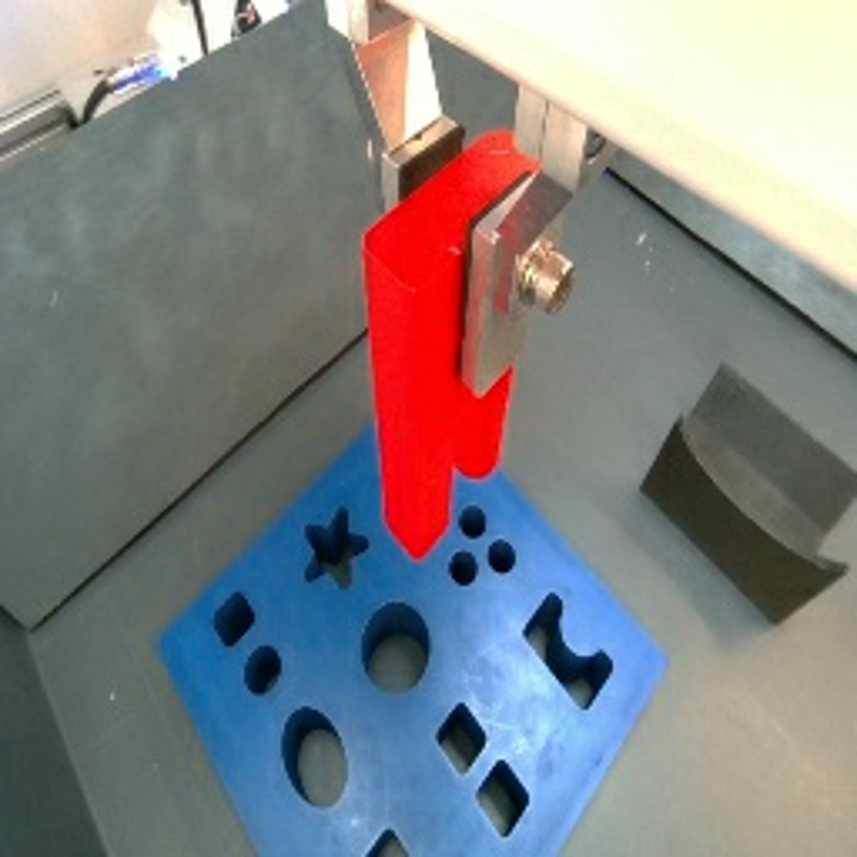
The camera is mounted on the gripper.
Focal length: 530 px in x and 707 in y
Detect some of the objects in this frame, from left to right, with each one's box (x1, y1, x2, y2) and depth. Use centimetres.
- blue shape sorting board: [161, 432, 666, 857], 31.7 cm
- dark gray curved block: [643, 368, 857, 623], 42.0 cm

